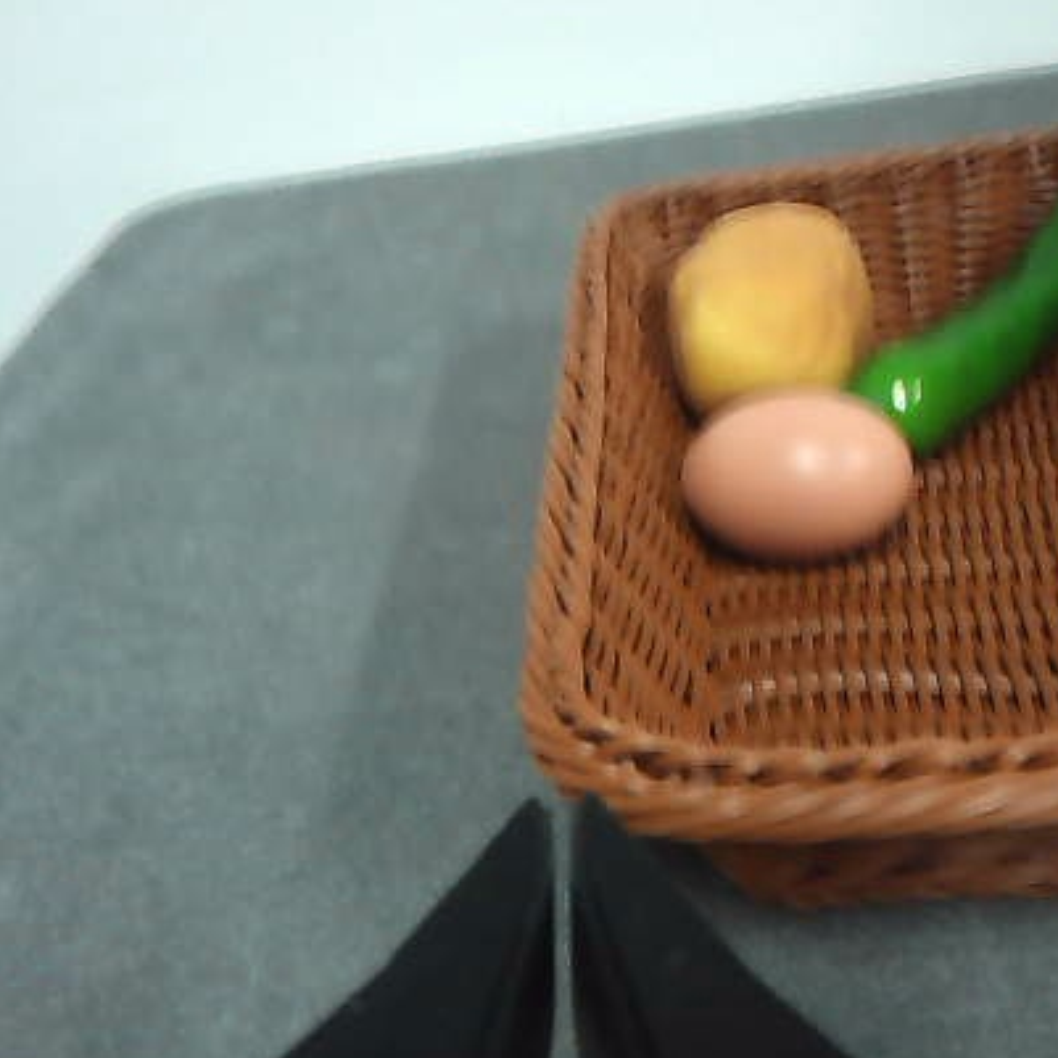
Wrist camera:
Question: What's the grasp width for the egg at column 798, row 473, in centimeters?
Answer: I'd estimate 5.9 centimeters.

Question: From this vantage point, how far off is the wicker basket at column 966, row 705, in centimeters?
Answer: The wicker basket at column 966, row 705 sits about 27.5 centimeters away.

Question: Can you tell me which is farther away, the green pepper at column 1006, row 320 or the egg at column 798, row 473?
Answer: Farther: the green pepper

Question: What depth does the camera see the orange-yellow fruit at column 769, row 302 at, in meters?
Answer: The orange-yellow fruit at column 769, row 302 sits about 0.342 meters away.

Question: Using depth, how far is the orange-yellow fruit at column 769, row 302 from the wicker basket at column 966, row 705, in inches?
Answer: About 5.1 inches apart.

